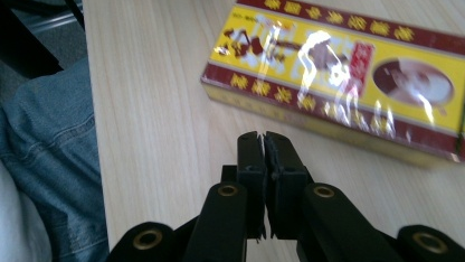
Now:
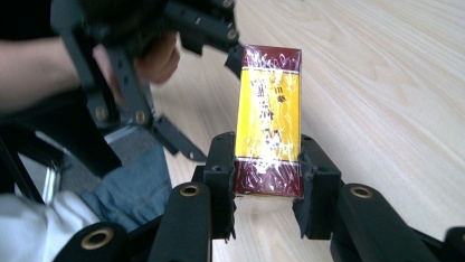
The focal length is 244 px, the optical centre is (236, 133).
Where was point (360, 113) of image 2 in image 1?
hidden
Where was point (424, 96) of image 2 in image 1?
out of view
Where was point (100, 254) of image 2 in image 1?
on the gripper
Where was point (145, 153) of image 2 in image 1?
[83, 62]
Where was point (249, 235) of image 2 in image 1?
hidden
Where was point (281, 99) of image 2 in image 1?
moved
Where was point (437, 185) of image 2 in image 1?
out of view
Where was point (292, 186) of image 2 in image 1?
moved
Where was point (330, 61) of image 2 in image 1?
out of view
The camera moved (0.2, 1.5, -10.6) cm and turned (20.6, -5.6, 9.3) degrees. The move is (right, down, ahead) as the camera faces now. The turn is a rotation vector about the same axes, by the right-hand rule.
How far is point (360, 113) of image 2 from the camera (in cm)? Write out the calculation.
Match in image 1: hidden, so can't triangulate
Depth ~ 23.1 cm
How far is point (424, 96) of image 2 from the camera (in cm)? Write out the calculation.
Match in image 1: out of view, so can't triangulate
Depth ~ 22.2 cm
